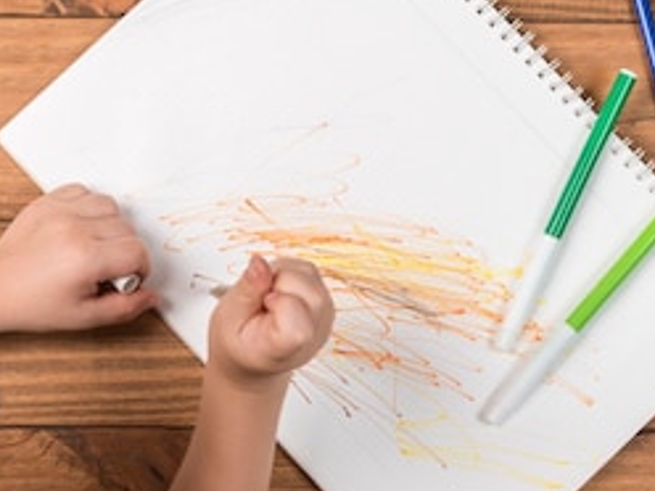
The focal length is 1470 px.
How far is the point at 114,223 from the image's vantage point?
2.39ft

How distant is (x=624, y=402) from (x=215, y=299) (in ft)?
0.70

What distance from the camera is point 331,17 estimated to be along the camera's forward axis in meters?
0.76

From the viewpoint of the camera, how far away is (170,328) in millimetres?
753

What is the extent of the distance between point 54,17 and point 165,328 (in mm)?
173

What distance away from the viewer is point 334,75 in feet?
2.48

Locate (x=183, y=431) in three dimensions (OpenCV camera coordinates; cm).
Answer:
(-7, 10, 76)

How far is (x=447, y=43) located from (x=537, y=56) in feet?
0.15

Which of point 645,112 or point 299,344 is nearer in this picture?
point 299,344

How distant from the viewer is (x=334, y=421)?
744mm

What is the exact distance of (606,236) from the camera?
75 centimetres

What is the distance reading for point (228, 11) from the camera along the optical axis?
758 millimetres

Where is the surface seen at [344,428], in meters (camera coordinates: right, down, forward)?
(0.01, 0.09, 0.74)

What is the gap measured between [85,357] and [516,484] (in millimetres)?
229

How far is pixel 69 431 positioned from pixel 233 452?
0.36 ft

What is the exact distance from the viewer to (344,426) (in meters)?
0.74

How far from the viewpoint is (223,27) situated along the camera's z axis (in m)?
0.76

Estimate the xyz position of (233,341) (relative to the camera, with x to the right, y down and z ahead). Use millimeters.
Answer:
(-42, 43, 661)

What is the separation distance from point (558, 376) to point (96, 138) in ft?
0.87

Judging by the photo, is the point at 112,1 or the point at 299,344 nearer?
the point at 299,344
